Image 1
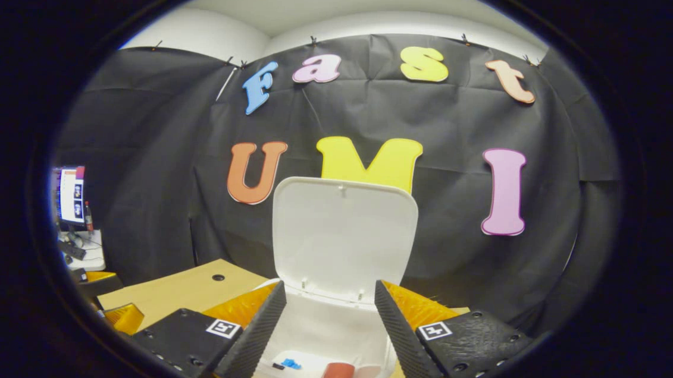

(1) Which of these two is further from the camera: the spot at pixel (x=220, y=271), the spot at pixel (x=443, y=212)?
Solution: The spot at pixel (x=220, y=271)
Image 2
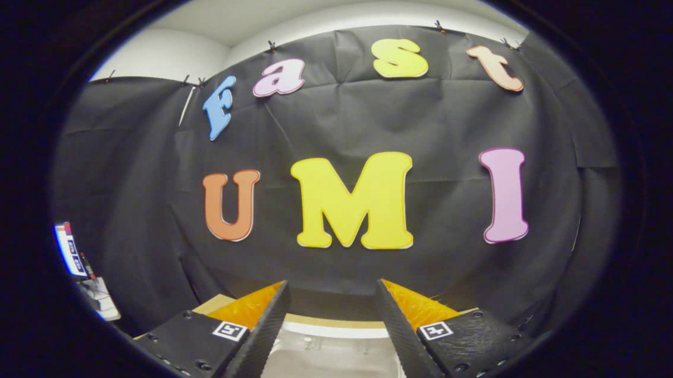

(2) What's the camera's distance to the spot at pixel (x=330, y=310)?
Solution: 54.4 centimetres
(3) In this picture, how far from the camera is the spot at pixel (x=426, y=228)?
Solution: 46.3 centimetres
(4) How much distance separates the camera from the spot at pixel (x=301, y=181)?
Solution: 57.4 centimetres
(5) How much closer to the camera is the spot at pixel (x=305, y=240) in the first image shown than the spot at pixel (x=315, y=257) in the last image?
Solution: 31.0 centimetres
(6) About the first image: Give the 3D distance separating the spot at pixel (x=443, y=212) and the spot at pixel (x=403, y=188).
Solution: 14.8 centimetres
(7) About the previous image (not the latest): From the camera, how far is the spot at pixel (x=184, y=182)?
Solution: 82.6 centimetres
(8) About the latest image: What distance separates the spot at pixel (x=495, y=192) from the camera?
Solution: 38.6 centimetres
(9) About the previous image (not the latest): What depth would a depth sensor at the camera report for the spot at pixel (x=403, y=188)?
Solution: 55.0 centimetres
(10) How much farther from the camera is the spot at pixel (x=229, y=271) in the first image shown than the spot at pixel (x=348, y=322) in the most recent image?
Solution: 14.7 centimetres
